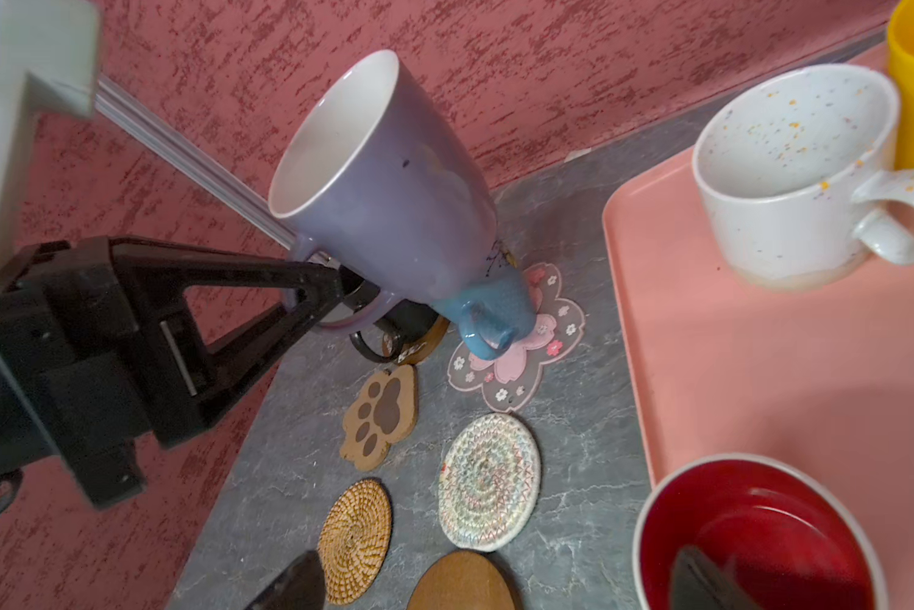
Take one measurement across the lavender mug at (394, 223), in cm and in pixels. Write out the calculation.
Physical size ≈ 8.5 cm
Edges: (329, 254), (484, 182)
Size in pixels = √((484 - 329)² + (254 - 182)²) = 171 px
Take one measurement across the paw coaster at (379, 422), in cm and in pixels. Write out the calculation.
Physical size ≈ 11.9 cm
Edges: (352, 462), (413, 369)
Size in pixels = √((413 - 352)² + (462 - 369)²) = 111 px
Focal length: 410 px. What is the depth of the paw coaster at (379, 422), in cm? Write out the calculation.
Depth = focal length · physical size / size in pixels = 410 · 11.9 / 111 = 44.0 cm
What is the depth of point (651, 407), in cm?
29.1
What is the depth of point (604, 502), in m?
0.28
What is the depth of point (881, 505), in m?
0.20
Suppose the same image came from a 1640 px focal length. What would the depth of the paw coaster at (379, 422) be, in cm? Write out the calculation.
Depth = focal length · physical size / size in pixels = 1640 · 11.9 / 111 = 175.8 cm
